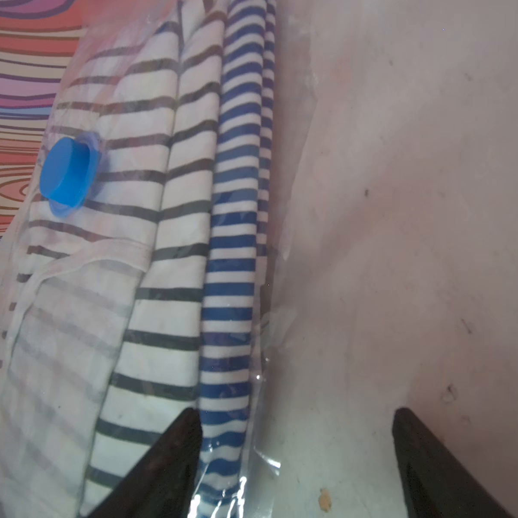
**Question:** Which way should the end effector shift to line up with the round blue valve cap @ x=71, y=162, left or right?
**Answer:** left

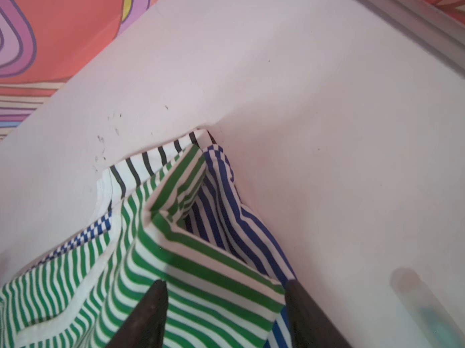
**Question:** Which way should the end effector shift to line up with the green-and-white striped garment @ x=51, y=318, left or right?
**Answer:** left

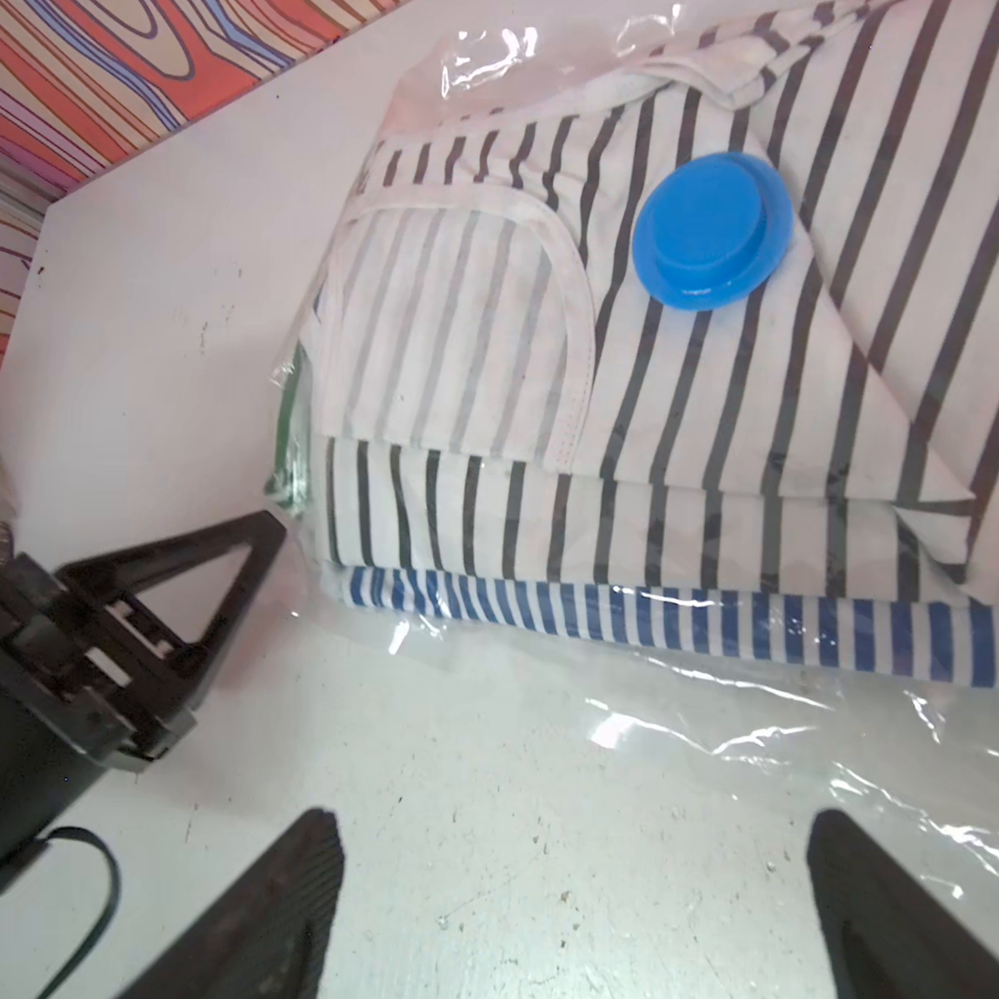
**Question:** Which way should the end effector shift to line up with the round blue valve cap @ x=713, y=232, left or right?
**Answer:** right

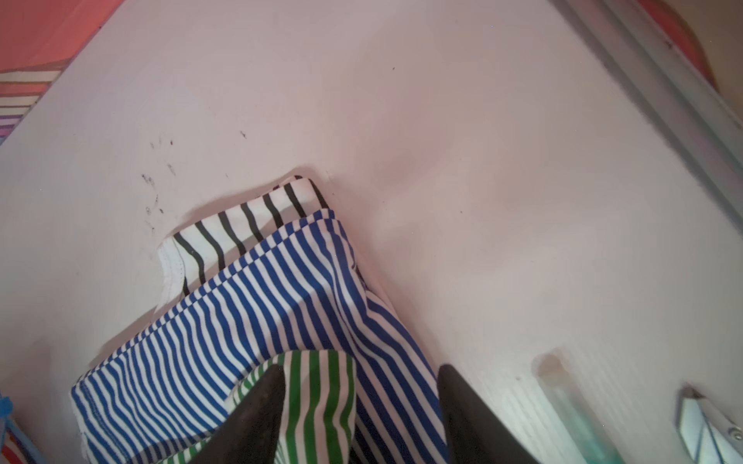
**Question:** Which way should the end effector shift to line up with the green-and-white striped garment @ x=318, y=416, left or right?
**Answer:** left

